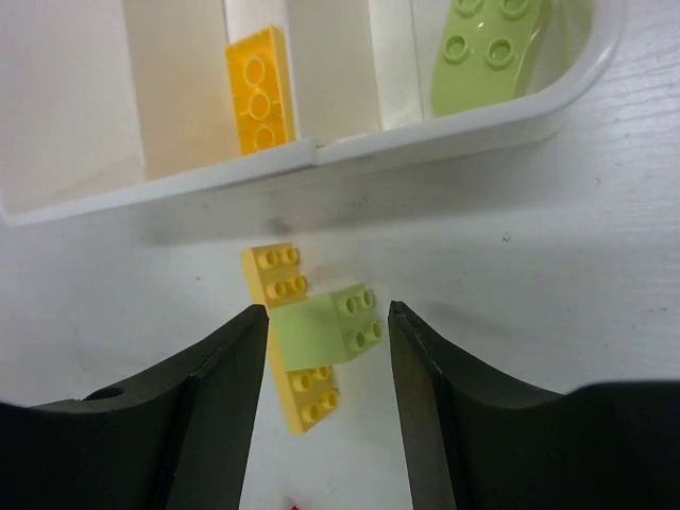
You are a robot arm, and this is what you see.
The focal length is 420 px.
The light green lego seen at 492,37: left or right of the hand?
A: left B: right
=> B: right
left/right distance from the fingertips to the white tray seen at 117,116
A: 132mm to the left B: 132mm to the right
=> A: 132mm to the left
How far away along the pointing direction is the white tray seen at 117,116 from the gripper fingertips?
A: 24mm B: 82mm C: 44mm D: 151mm
=> D: 151mm
Tool tip moves 31mm along its heading. Still short of the light green lego seen at 492,37 afterwards?
A: Yes B: No
=> A: Yes
